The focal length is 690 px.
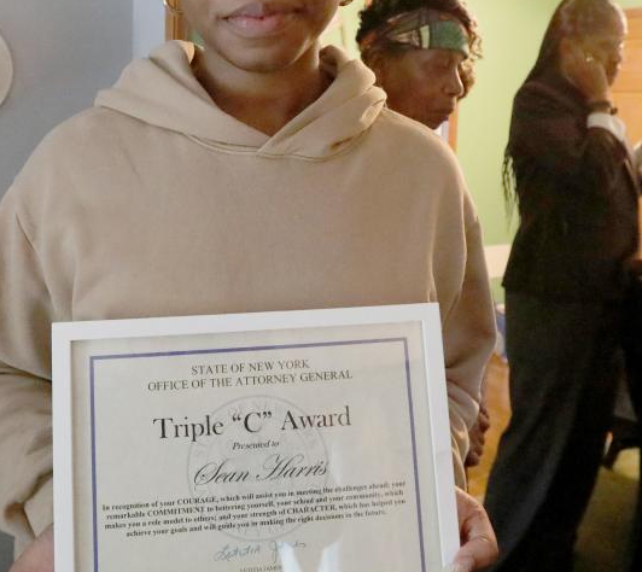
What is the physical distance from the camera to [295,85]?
2.19 ft

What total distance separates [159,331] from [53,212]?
16 cm

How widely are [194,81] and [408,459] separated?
0.38m

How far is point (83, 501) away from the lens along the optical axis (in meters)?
0.52

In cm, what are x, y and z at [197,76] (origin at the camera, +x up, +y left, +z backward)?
(21, 12, -66)

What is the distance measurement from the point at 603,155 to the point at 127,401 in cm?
140

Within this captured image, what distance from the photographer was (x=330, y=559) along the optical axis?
561 millimetres

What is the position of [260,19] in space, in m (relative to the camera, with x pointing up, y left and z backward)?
(0.22, 0.05, -0.56)

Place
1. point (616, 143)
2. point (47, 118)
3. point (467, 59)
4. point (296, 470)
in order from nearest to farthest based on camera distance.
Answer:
point (296, 470)
point (47, 118)
point (467, 59)
point (616, 143)

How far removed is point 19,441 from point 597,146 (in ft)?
4.65

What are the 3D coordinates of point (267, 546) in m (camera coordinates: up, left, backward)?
(-0.20, 0.04, -0.55)

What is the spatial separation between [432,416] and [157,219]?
283 mm

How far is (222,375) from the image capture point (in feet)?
1.78

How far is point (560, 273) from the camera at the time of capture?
5.45 ft

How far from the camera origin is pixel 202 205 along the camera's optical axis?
596mm

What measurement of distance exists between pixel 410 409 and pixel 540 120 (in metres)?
1.25

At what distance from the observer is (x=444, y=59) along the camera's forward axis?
41.7 inches

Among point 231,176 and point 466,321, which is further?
point 466,321

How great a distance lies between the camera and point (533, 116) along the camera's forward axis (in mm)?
1641

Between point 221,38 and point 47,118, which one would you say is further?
point 47,118

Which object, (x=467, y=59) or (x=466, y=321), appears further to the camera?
(x=467, y=59)

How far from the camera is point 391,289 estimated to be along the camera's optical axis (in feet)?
2.12

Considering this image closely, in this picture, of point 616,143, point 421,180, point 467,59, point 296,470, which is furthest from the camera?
point 616,143
